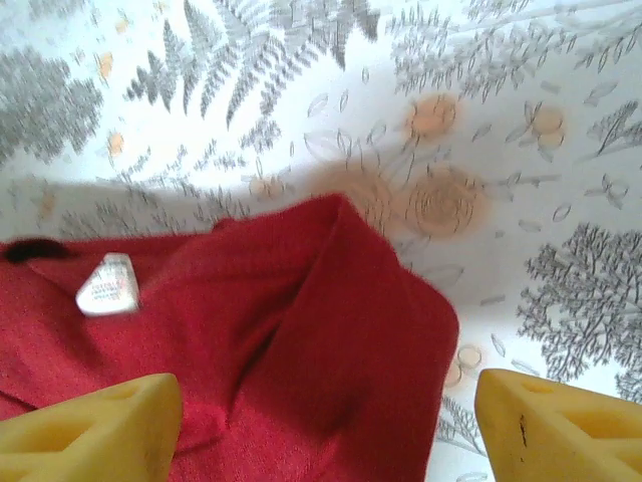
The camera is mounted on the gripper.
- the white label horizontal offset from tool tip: 8 centimetres left.
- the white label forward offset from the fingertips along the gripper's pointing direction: 5 centimetres.
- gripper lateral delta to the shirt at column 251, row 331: 2 centimetres left.
